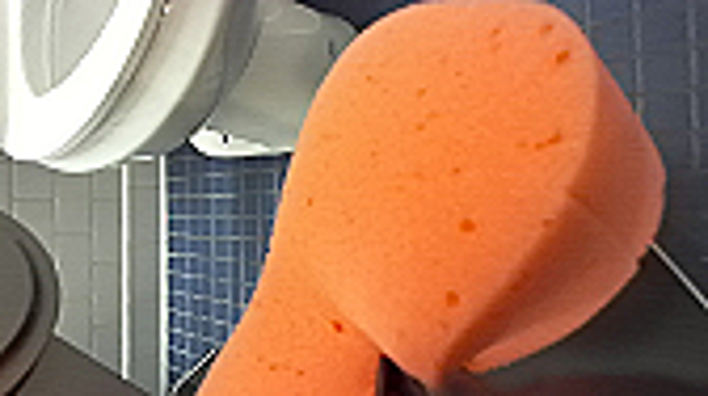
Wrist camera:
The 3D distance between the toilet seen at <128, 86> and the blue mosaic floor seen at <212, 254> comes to 61 cm.
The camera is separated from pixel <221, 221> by 89 cm.
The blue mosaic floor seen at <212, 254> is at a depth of 90 cm.
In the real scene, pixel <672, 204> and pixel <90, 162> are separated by 70 cm, point to point.
